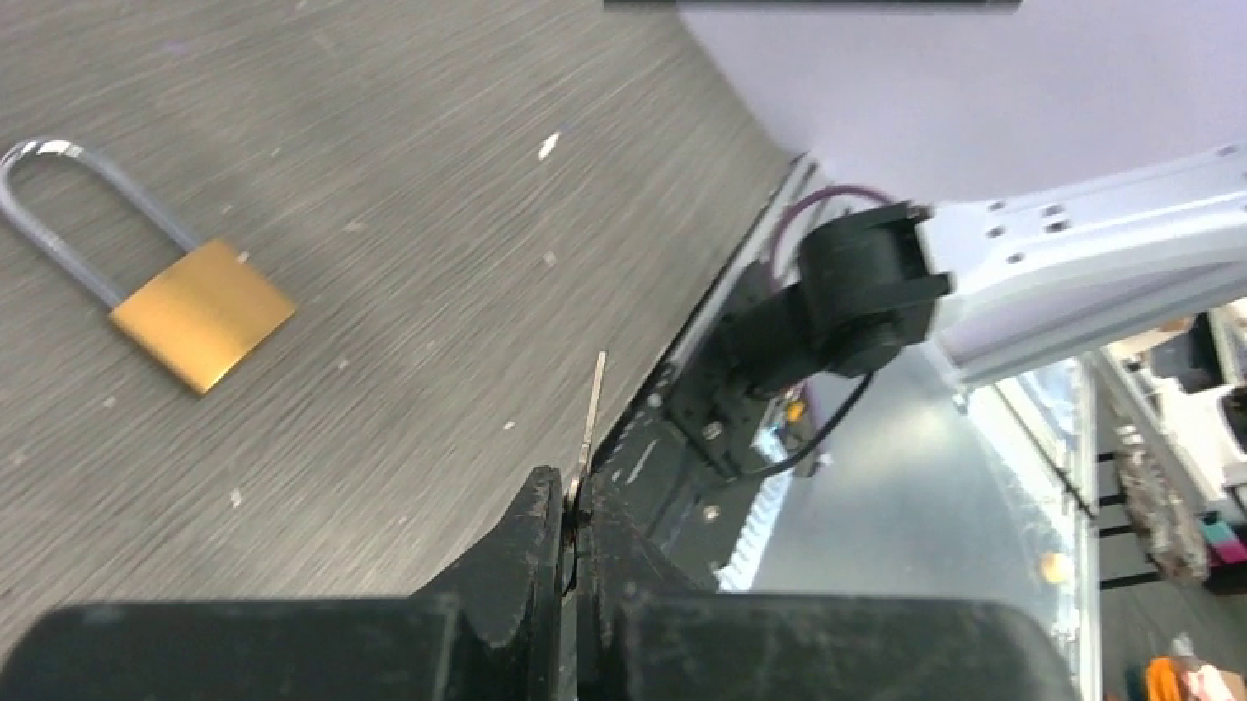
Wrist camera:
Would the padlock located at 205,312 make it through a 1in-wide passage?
no
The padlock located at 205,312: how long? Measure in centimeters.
Best guess, 11.7cm.
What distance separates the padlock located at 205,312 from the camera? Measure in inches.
It's about 11.2in away.
